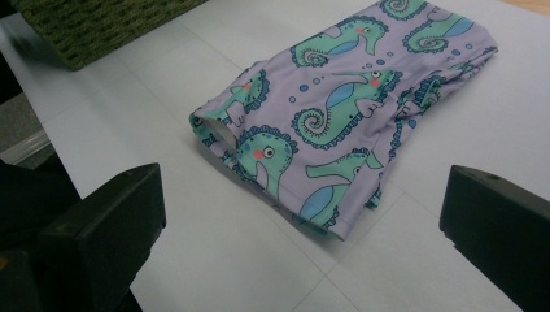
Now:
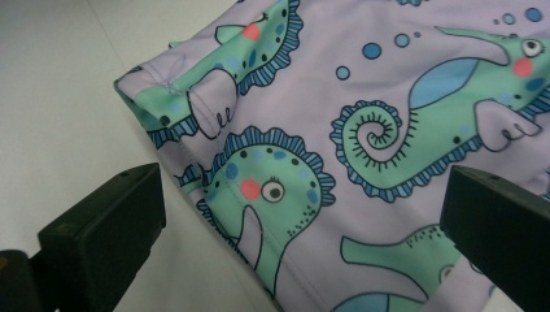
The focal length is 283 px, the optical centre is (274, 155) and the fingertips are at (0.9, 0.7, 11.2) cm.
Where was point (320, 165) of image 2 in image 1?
[288, 138]
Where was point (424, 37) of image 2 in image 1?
[326, 77]
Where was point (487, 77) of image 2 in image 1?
[360, 89]
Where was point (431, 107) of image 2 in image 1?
[336, 105]
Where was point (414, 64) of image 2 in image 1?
[324, 90]
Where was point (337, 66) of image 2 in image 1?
[289, 97]
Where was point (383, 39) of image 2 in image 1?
[308, 82]
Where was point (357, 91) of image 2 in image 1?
[301, 105]
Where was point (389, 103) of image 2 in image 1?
[317, 107]
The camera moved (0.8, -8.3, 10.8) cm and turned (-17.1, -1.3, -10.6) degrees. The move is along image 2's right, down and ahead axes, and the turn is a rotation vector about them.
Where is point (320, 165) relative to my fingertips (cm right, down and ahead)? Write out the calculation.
Match in image 1: (288, 138)
Lens distortion: small
Without the rotation = (288, 138) rotated by (17.1, 1.3, 10.6) degrees = (307, 53)
Parallax in y = 53 − 165 = -112 px
Pixels from centre = 53 − 155 = -102 px
Depth = (focal length × move down − pixels from centre × move ahead) ÷ parallax = (283 × (-8.3) − (-102) × 10.8) ÷ (-112) = (-2348.9 − (-1101.6)) ÷ (-112) = -1247.3 ÷ (-112) = 11.1 cm
Right of the camera = (x − centre x) × depth ÷ focal length = (320 − 274) × 11.1 ÷ 283 = 1.8 cm
Down from the camera = (y − centre y) × depth ÷ focal length = (165 − 155) × 11.1 ÷ 283 = 0.4 cm
From the fingertips = (right, down, depth) − fingertips = (1.8, 0.4, 11.1) − (0.9, 0.7, 11.2) = (0.9, -0.3, -0.1) cm
Between the fingers? yes
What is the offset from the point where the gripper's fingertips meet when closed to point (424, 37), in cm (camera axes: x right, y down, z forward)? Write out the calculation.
Match in image 1: (326, 77)
Lens distortion: small
Without the rotation = (326, 77) rotated by (17.1, 1.3, 10.6) degrees = (364, -12)
Parallax in x = 364 − 424 = -60 px
Pixels from centre = 364 − 274 = 90 px
Depth = (focal length × move right − pixels from centre × move ahead) ÷ parallax = (283 × 0.8 − 90 × 10.8) ÷ (-60) = (226.4 − 972) ÷ (-60) = -745.6 ÷ (-60) = 12.4 cm
Right of the camera = (x − centre x) × depth ÷ focal length = (424 − 274) × 12.4 ÷ 283 = 6.6 cm
Down from the camera = (y − centre y) × depth ÷ focal length = (37 − 155) × 12.4 ÷ 283 = -5.2 cm
From the fingertips = (right, down, depth) − fingertips = (6.6, -5.2, 12.4) − (0.9, 0.7, 11.2) = (5.7, -5.9, 1.2) cm
Between the fingers? no
